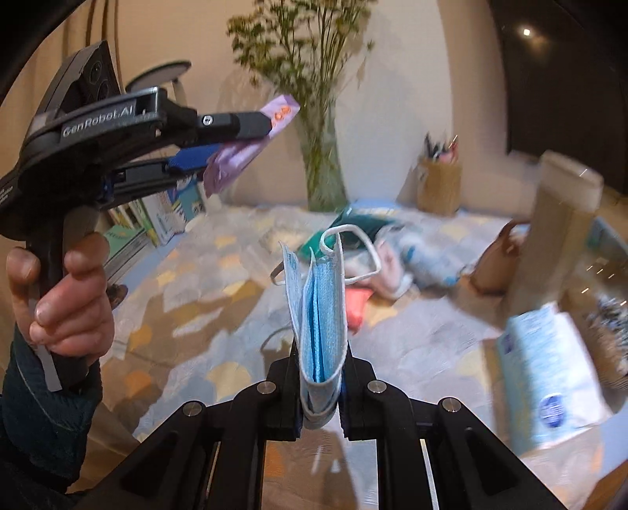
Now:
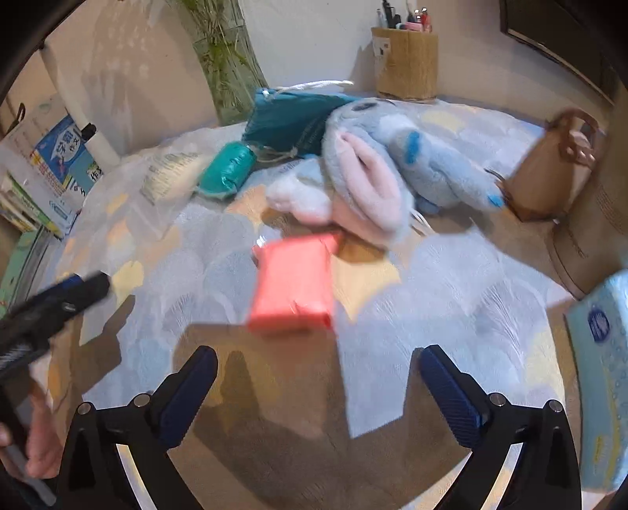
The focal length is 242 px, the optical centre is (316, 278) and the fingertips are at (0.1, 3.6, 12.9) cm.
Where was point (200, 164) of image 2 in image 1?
[303, 238]
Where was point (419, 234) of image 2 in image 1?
[414, 297]
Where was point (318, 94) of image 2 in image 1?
[375, 217]
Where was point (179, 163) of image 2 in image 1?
[290, 233]
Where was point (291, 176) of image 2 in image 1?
[355, 259]
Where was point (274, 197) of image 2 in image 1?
[344, 268]
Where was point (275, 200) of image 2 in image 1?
[345, 270]
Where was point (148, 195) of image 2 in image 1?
[267, 246]
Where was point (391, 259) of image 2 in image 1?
[394, 306]
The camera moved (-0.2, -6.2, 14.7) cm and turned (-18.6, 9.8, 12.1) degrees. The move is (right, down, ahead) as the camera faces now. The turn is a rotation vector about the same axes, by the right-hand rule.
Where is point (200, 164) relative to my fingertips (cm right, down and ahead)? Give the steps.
Match in image 1: (303, 238)
Lens distortion: too large to triangulate
Depth by eye ≈ 18.8 cm
Right of the camera ≈ -10.7 cm
Down from the camera ≈ -10.5 cm
From the fingertips = (right, down, depth) - fingertips = (-10.7, -10.5, 18.8) - (0.1, 3.6, 12.9) = (-10.8, -14.1, 5.9) cm
Is that point where the fingertips would close? no
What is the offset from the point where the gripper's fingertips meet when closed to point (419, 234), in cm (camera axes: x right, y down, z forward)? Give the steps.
Match in image 1: (414, 297)
Lens distortion: small
With the camera's turn undone = (414, 297) rotated by (18.6, -9.8, -12.1) degrees = (365, 202)
Parallax in x = 365 - 419 = -54 px
Pixels from centre = 365 - 316 = 49 px
Depth = (focal length * move right - pixels from centre * move ahead) / parallax = (242 * (-0.2) - 49 * 14.7) / (-54) = (-48.4 - 720.3) / (-54) = -768.7 / (-54) = 14.2 cm
Right of the camera ≈ 6.5 cm
Down from the camera ≈ -2.8 cm
From the fingertips = (right, down, depth) - fingertips = (6.5, -2.8, 14.2) - (0.1, 3.6, 12.9) = (6.4, -6.4, 1.3) cm
Is that point where the fingertips would close? no
